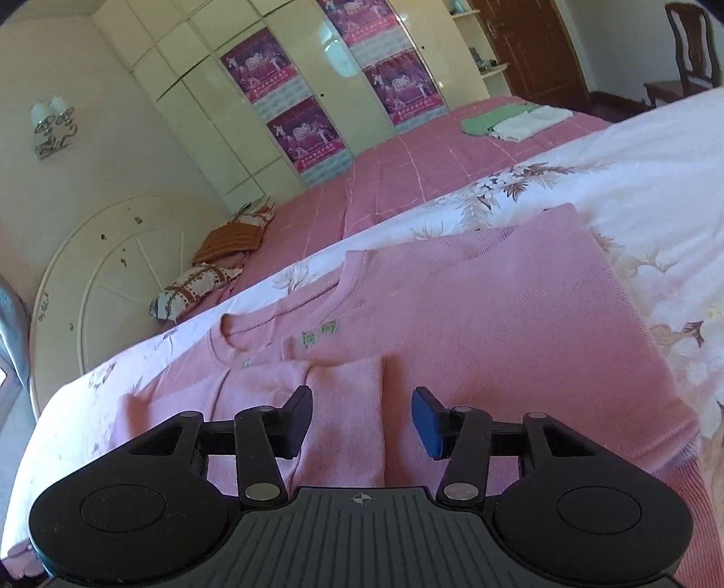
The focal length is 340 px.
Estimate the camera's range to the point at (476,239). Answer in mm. 243 mm
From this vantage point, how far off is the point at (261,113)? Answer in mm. 1877 mm
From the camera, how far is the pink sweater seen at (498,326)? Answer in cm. 17.5 cm
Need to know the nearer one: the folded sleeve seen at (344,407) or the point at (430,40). The folded sleeve seen at (344,407)
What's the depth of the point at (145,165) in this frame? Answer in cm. 153.6 cm
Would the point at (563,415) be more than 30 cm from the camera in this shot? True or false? False
